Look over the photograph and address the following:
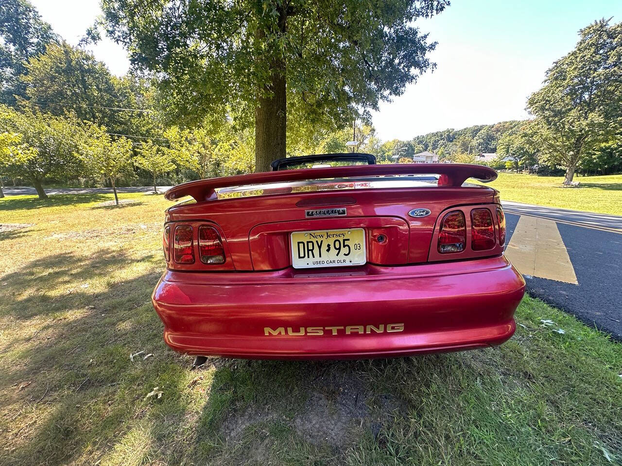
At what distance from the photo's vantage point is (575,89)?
20328mm

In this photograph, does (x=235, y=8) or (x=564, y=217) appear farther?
(x=564, y=217)

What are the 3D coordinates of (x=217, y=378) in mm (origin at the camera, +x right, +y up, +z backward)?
(-667, -1041, -1758)

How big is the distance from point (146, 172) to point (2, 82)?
2065cm

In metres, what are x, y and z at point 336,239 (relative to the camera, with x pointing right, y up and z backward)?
(0.14, -0.03, -1.31)

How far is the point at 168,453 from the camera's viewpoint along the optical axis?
129 centimetres

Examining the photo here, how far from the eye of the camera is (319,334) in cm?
124

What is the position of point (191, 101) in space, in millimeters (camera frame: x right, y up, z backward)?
(-2277, 2519, -4707)

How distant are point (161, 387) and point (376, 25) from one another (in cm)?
478

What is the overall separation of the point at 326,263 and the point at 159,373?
1.57 meters

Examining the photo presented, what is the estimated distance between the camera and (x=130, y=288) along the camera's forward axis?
3.27 m

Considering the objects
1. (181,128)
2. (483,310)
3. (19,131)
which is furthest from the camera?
(19,131)

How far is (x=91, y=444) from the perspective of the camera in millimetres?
1352

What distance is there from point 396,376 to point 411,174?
135 centimetres

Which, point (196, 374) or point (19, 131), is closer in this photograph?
point (196, 374)

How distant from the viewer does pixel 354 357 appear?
1.24 metres

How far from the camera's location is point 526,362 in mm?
1801

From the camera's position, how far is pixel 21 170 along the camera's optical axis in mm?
13789

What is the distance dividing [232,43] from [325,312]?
450cm

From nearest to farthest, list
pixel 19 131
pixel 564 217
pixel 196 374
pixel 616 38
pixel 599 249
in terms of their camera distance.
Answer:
pixel 196 374 < pixel 599 249 < pixel 564 217 < pixel 19 131 < pixel 616 38

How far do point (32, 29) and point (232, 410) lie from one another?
57.1m

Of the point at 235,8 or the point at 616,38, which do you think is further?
the point at 616,38

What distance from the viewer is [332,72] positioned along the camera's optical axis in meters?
3.88
